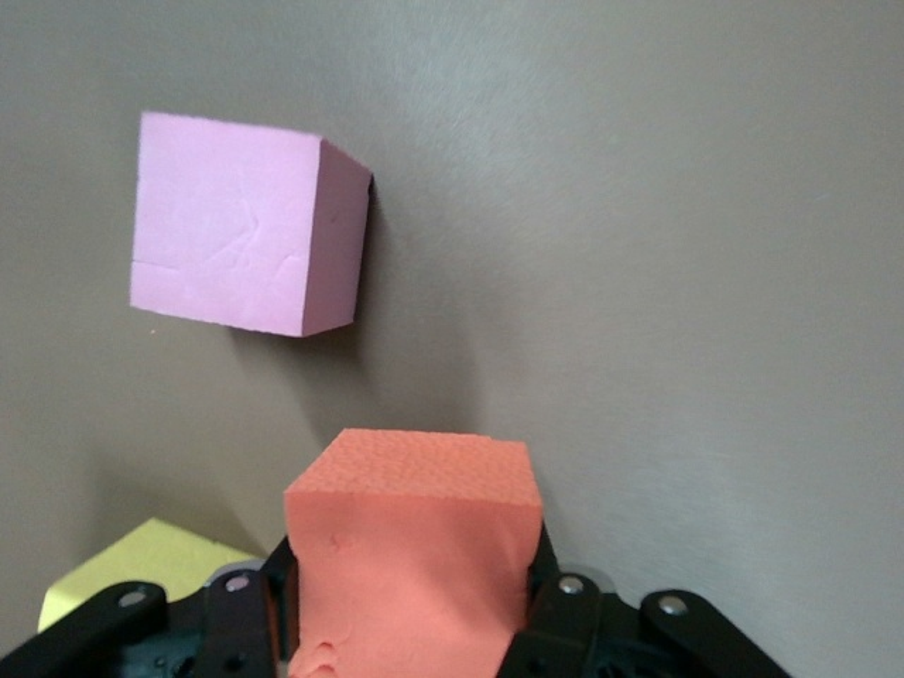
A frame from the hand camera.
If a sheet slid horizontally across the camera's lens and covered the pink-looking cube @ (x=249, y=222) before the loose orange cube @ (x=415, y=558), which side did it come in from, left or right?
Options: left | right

left

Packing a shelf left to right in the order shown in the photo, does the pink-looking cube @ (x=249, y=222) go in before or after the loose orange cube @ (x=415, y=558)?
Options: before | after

before

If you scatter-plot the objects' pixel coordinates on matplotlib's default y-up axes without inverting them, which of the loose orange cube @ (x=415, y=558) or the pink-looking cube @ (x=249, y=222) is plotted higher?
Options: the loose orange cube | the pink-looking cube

the loose orange cube

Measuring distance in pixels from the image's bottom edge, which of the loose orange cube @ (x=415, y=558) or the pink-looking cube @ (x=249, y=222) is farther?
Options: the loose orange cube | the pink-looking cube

the pink-looking cube

